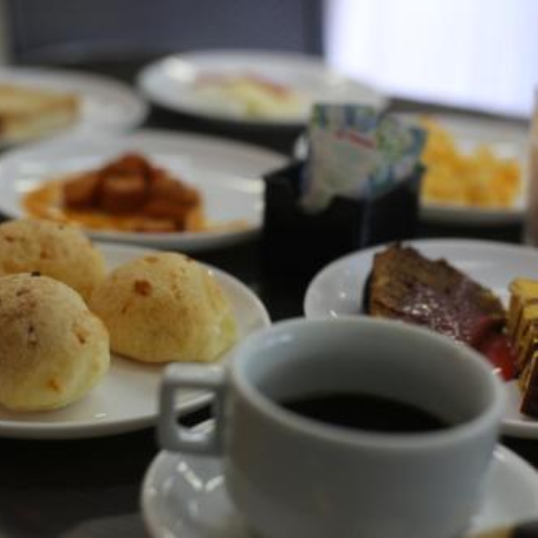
| the white coffee cup located at (340, 456)_width (cm) | 7 |
| the plate of cheese bread located at (41, 333) camera range (cm) | 58 |
| depth order the black napkin holder located at (332, 223) vs the golden brown bread roll located at (29, 343) - farther | black napkin holder |
